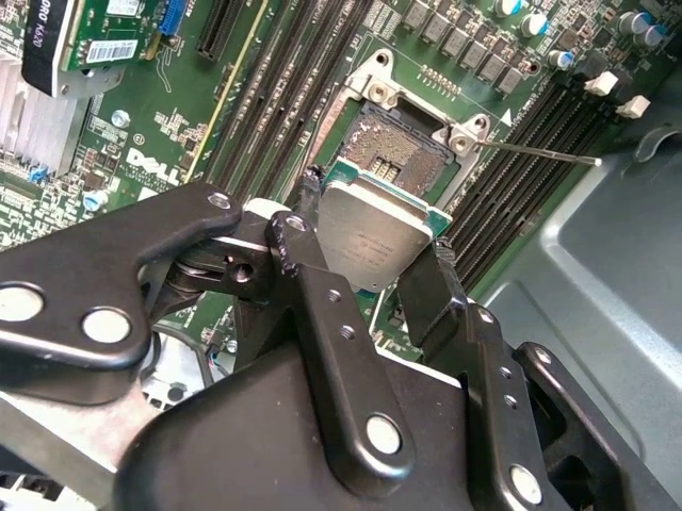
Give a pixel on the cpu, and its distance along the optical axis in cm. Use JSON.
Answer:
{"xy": [372, 237], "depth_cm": 14.6}

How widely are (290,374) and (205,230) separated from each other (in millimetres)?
41

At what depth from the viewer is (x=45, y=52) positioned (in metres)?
0.121

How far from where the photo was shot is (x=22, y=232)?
0.220m

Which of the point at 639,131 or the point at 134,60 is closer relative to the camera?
the point at 134,60

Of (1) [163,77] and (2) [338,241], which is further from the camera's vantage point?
(1) [163,77]

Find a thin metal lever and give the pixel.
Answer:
(538, 152)

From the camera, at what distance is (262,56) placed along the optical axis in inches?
7.23

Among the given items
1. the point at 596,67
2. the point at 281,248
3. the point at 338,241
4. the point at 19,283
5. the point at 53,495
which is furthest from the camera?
the point at 53,495

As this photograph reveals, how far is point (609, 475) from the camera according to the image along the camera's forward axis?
0.088m

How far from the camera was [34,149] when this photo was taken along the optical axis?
189 mm

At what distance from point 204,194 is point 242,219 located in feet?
0.042

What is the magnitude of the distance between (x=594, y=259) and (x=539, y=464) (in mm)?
148

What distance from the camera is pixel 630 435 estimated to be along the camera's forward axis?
5.54 inches

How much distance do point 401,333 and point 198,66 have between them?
0.181 metres

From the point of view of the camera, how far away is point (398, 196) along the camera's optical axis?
5.71 inches

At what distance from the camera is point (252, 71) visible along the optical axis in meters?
0.186

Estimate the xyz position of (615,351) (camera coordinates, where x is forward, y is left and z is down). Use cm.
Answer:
(15.9, -10.5, 3.8)

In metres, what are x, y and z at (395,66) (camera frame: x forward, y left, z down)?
(0.188, -0.025, -0.084)
